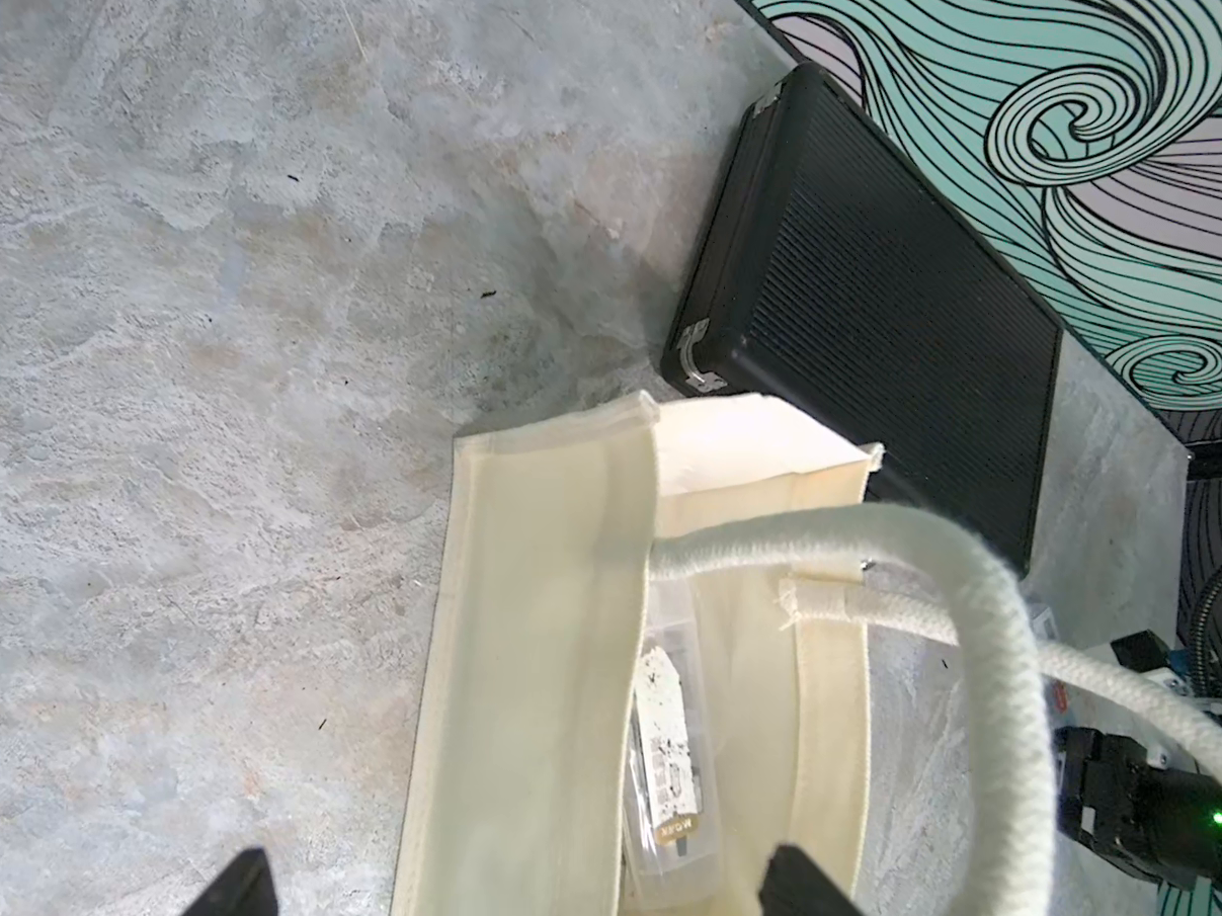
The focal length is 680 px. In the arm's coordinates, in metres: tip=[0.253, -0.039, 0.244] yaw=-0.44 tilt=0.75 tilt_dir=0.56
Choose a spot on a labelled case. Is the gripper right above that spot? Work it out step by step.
Labelled case: pixel (851, 304)
Spot straight below the gripper: (279, 673)
Offset right in the picture ≈ 0.325 m
Offset up in the picture ≈ 0.198 m
Picture right, in the arm's axes = (cos(yaw), sin(yaw)) = (cos(-0.44), sin(-0.44)) = (0.905, -0.426)
Picture up, in the arm's axes = (-sin(yaw), cos(yaw)) = (0.426, 0.905)
Move = offset right * picture right + offset up * picture up = 0.325 * (0.905, -0.426) + 0.198 * (0.426, 0.905) = (0.378, 0.041) m
New position = tip + move = (0.253, -0.039) + (0.378, 0.041) = (0.631, 0.002) m
Length of the move = sqrt(0.378^2 + 0.041^2) = 0.380 m
Lined up (within 0.02 m)? 0.380 >= 0.02, so no
